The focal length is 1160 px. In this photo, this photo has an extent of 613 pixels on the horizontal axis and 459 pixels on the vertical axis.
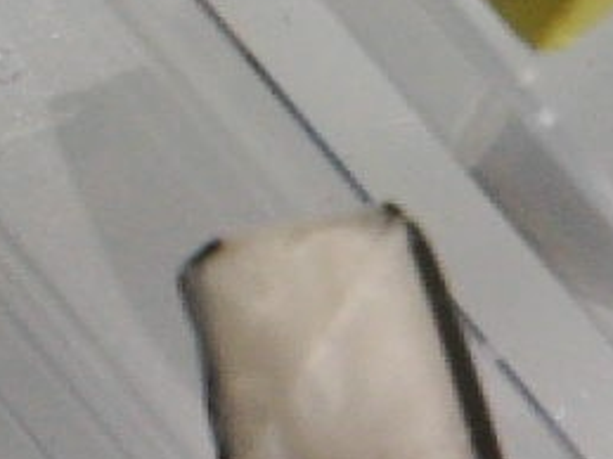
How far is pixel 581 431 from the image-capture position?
0.825ft

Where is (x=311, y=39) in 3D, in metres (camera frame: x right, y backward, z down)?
(0.001, -0.261, -0.042)

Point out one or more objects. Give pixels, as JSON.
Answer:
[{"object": "clear acrylic shelf", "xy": [604, 311]}]

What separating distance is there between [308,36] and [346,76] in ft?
0.040

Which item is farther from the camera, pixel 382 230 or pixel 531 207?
pixel 531 207

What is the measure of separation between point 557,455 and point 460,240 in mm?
52

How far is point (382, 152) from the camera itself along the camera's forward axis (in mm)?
259

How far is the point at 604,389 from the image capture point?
253 mm

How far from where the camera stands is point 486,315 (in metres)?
0.254

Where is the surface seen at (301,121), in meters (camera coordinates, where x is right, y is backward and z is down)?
(-0.001, -0.258, -0.024)

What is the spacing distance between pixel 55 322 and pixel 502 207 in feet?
0.329

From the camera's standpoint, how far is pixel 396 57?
262 mm

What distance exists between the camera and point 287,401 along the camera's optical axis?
9.9 cm

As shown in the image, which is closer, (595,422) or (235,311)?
(235,311)

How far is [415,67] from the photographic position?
0.262m

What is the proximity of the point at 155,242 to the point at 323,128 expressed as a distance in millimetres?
45

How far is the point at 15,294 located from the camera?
0.250m
